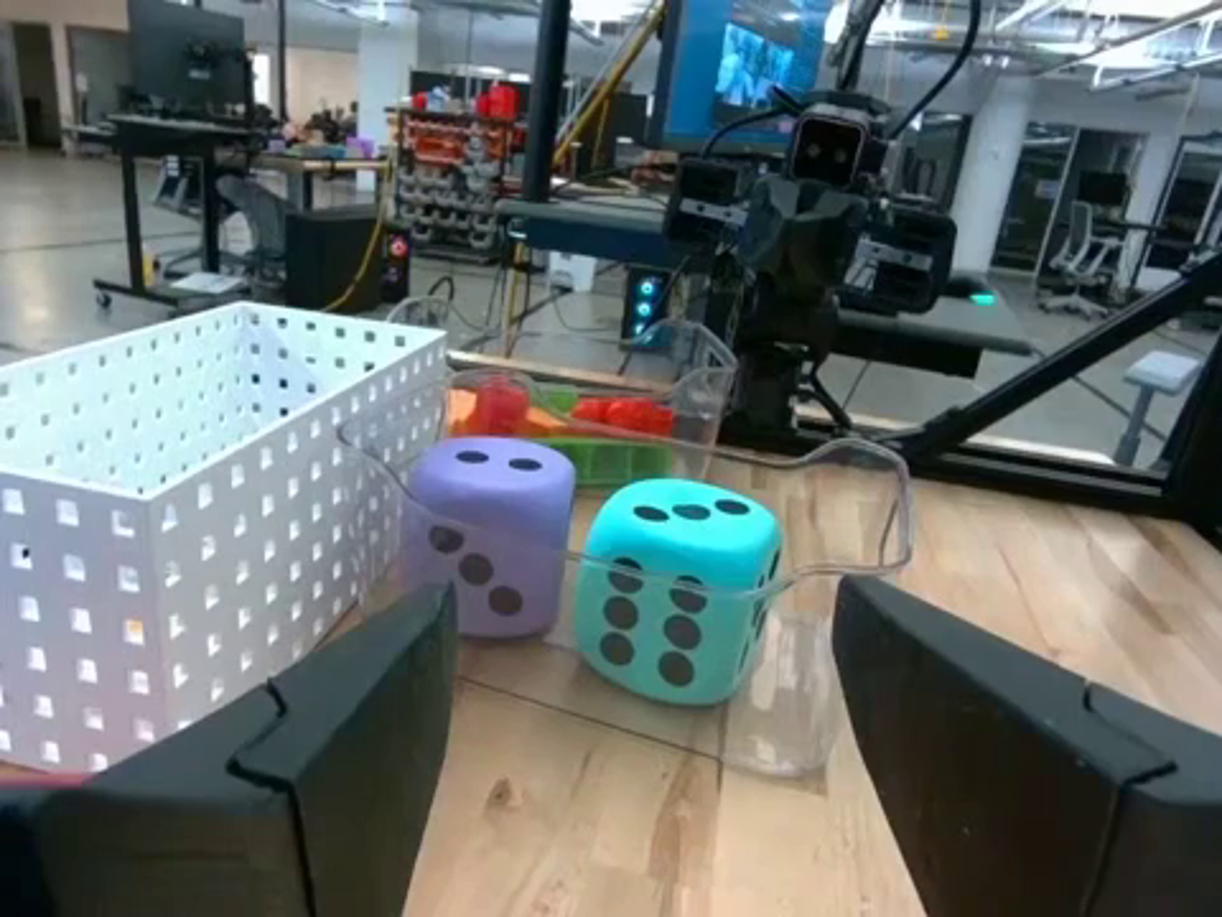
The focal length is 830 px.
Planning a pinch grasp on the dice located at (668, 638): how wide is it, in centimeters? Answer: about 8.4 cm
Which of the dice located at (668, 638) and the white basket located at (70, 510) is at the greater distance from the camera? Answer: the dice
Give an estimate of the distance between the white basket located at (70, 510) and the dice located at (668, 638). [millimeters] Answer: about 237 mm
